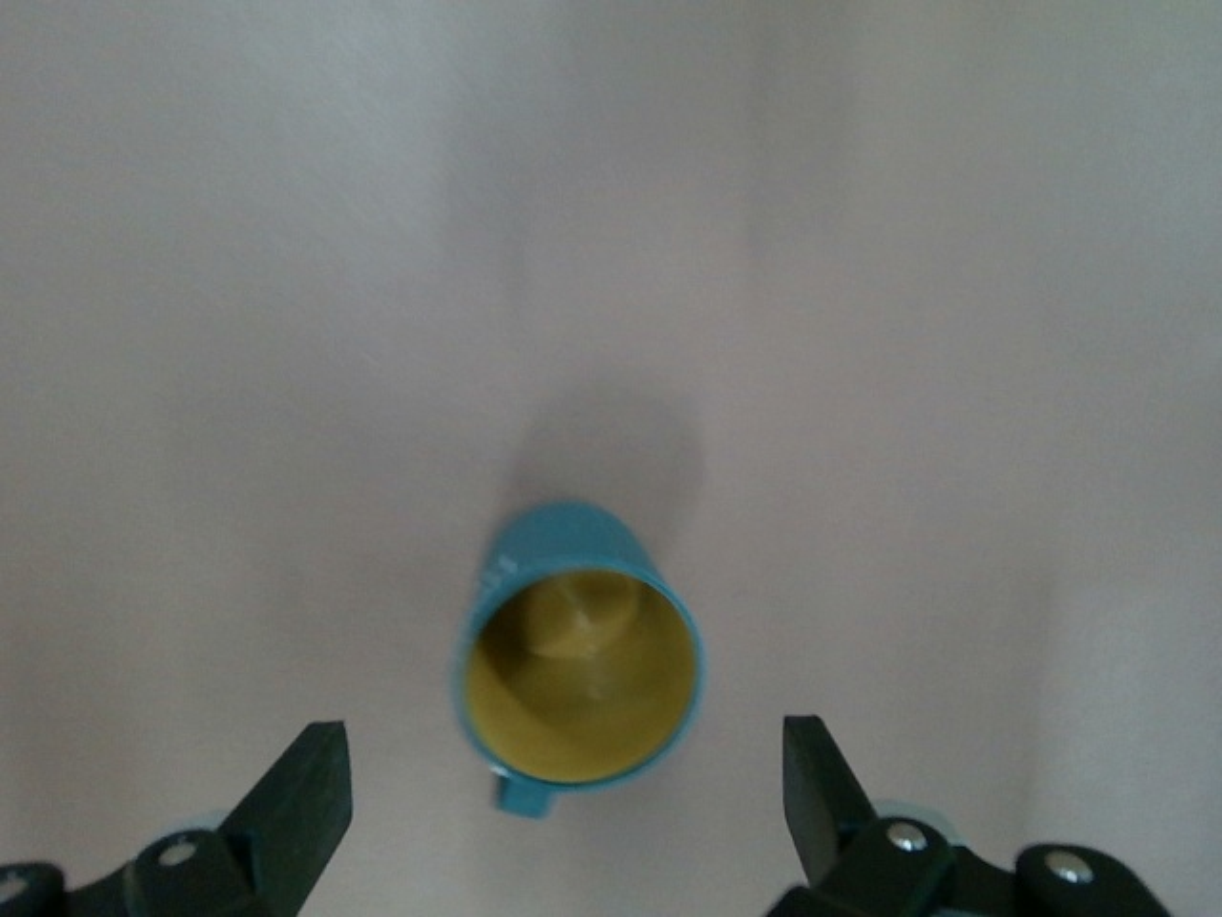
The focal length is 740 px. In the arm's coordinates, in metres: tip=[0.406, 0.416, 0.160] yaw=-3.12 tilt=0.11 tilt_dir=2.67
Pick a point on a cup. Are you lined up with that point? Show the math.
Cup: at (579, 673)
Where the gripper would land: (551, 541)
Offset right in the image: about 0.009 m
Offset up in the image: about -0.050 m
Image right, in the arm's axes = (cos(yaw), sin(yaw)) = (cos(-3.12), sin(-3.12)) = (-1.000, -0.022)
Image up, in the arm's axes = (-sin(yaw), cos(yaw)) = (0.022, -1.000)
Move = offset right * image right + offset up * image up = 0.009 * (-1.000, -0.022) + (-0.050) * (0.022, -1.000) = (-0.010, 0.050) m
Target = tip + move = (0.406, 0.416) + (-0.010, 0.050) = (0.396, 0.466) m
Distance to move = sqrt((-0.010)^2 + 0.050^2) = 0.051 m
Lined up (within 0.02 m)? 0.051 >= 0.02, so no
